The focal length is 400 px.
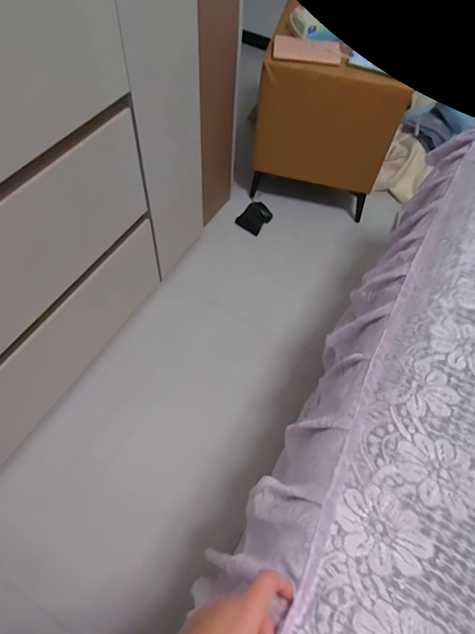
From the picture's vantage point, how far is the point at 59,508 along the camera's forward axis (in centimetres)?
88.2

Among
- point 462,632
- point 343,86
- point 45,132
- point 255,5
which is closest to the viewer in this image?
point 462,632

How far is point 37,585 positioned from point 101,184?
2.686 feet

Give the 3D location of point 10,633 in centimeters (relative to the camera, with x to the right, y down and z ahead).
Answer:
(-43.9, 61.1, 77.7)

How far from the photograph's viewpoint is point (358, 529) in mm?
411

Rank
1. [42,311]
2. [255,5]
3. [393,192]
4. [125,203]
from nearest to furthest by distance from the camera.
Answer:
[42,311] → [125,203] → [393,192] → [255,5]

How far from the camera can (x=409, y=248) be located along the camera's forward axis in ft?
2.285

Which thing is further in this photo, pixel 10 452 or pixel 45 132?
pixel 10 452

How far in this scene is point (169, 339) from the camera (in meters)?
1.364

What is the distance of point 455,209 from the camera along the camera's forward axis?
0.692 m

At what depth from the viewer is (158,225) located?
110.8cm

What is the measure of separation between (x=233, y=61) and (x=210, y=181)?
31.8 cm

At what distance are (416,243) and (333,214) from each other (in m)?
0.732

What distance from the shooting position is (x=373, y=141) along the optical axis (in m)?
1.163

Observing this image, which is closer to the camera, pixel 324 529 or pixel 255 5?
pixel 324 529

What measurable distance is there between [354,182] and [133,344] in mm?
879

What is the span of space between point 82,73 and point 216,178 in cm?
65.2

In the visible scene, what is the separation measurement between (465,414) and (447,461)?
67 millimetres

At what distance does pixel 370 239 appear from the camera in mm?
1339

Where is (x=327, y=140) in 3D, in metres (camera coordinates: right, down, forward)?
(0.267, -0.523, 1.192)

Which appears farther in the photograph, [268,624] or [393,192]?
[393,192]

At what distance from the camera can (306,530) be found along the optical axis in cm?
41.4

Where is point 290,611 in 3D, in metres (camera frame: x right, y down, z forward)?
(0.049, 0.274, 0.372)
